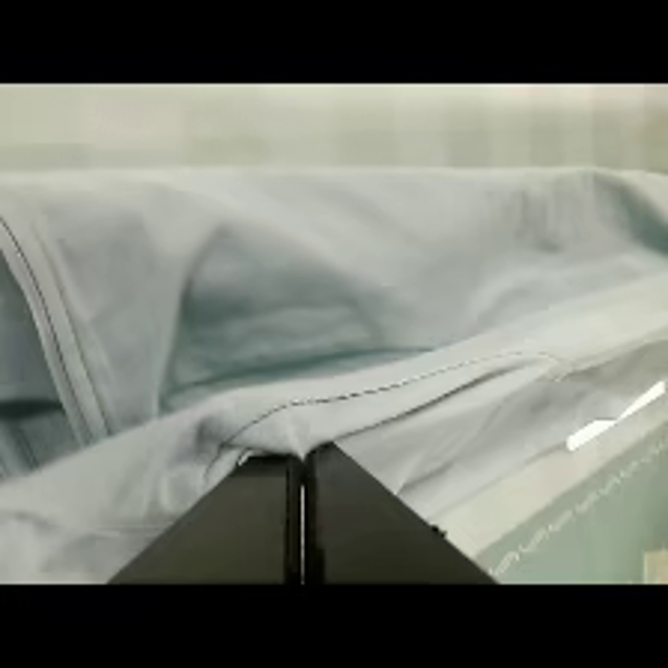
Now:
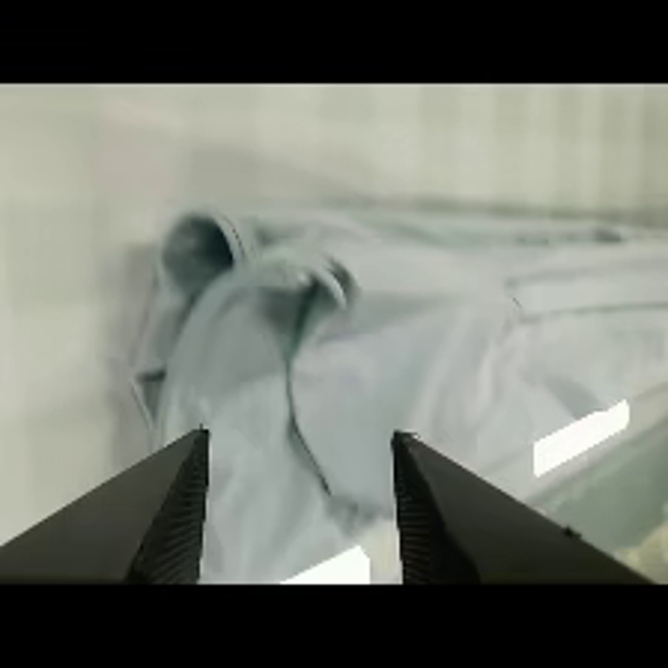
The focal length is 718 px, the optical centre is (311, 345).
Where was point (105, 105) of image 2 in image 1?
out of view
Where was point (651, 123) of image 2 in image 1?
out of view
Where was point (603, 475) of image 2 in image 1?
[616, 480]
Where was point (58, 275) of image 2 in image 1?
out of view
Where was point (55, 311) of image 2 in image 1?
out of view
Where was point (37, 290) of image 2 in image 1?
out of view
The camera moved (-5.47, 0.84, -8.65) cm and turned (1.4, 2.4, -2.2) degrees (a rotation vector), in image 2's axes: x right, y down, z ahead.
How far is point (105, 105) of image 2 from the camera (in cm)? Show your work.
Match in image 1: out of view, so can't triangulate
Depth by eye ≈ 26.9 cm
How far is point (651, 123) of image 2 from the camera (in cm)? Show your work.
Match in image 1: out of view, so can't triangulate
Depth by eye ≈ 61.2 cm
